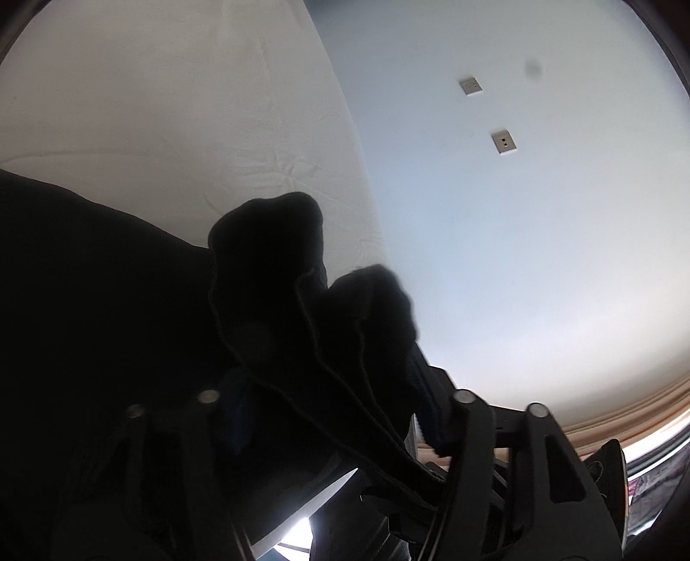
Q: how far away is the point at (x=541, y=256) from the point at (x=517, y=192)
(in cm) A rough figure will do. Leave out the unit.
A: 35
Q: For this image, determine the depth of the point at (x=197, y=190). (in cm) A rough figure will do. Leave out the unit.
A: 22
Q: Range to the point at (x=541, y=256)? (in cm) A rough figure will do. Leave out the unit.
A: 106
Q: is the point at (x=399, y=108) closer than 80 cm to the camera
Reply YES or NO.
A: NO.
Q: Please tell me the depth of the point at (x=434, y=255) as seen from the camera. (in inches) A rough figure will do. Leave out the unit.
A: 52
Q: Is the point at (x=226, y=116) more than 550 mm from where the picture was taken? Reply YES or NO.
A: NO.
